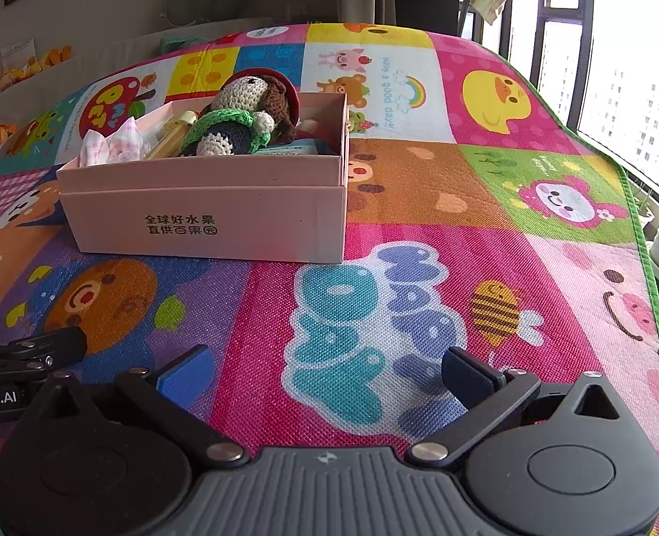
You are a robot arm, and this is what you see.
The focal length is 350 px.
* **the spot at pixel (347, 34) z distance from camera (metres):** 0.454
* **camera depth of the spot at pixel (414, 36) (metres):** 0.458
* **the spot at pixel (535, 27) depth (metres):** 2.083
